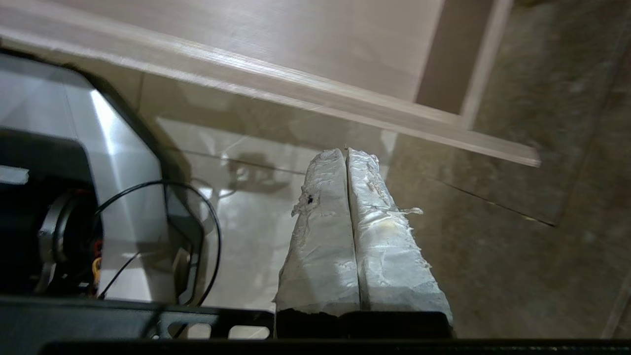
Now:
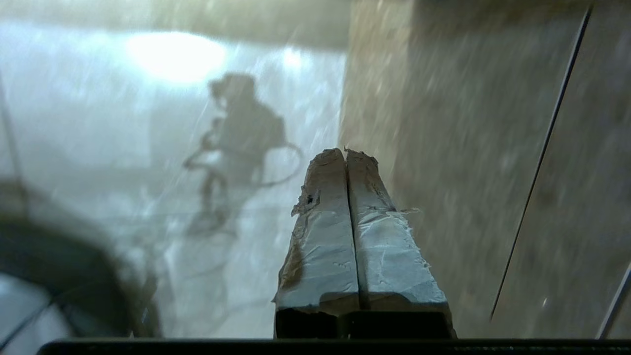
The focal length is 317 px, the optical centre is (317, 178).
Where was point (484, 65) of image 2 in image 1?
[566, 15]
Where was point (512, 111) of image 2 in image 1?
[590, 42]
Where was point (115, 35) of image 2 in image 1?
out of view
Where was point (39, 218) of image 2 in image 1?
[155, 124]
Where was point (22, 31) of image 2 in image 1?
out of view
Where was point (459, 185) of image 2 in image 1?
[533, 114]
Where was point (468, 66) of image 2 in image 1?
[550, 20]
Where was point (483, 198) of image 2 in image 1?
[556, 118]
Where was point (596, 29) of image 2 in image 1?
out of view
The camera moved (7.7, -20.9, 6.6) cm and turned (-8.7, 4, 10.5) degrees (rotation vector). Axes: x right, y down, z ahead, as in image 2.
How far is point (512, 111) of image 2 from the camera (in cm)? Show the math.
Match in image 1: (590, 42)
Lens distortion: small
Corrected for the turn = (590, 42) rotated by (8.7, -4, -10.5) degrees = (542, -59)
Shift in y = -59 - 111 = -170 px
Pixels from centre = -59 - 178 = -237 px
Depth = (focal length * move down - pixels from centre * move ahead) / shift = (317 * (-20.9) - (-237) * 6.6) / (-170) = (-6625.3 - (-1564.2)) / (-170) = -5061.1 / (-170) = 29.8 cm
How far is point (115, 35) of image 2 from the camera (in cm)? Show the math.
Match in image 1: out of view, so can't triangulate
Depth ~ 49.6 cm
